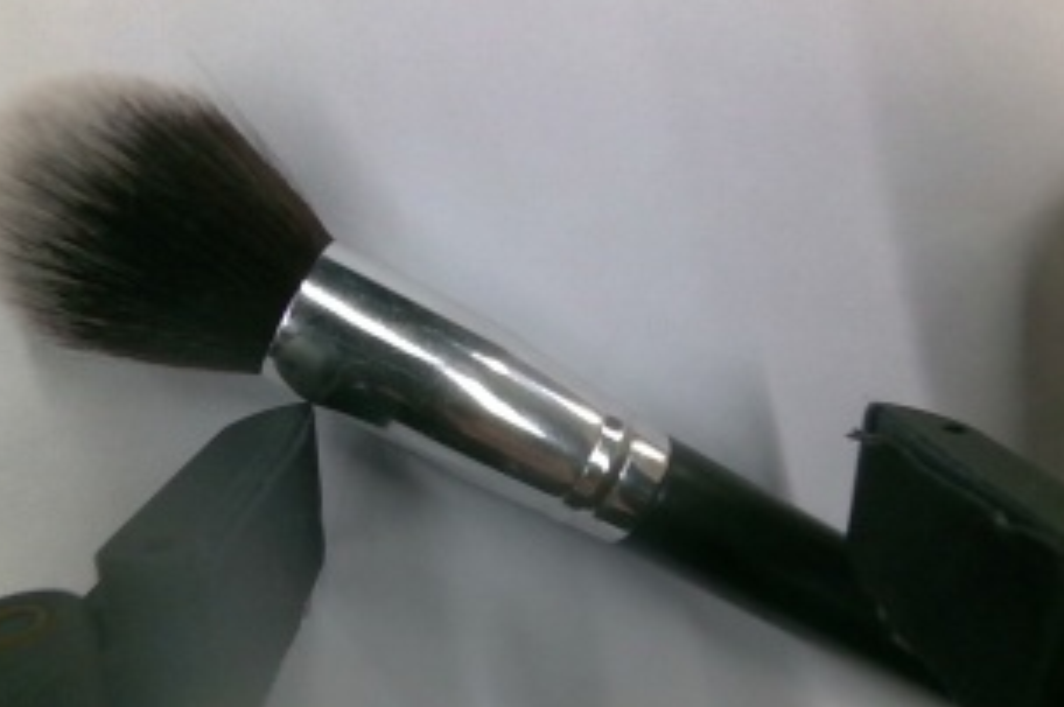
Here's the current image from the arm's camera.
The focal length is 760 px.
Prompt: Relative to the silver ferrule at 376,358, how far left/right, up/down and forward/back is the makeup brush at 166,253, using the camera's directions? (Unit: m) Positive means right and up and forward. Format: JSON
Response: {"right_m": -0.024, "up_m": 0.012, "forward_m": -0.004}

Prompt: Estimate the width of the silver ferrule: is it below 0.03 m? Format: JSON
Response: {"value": true}

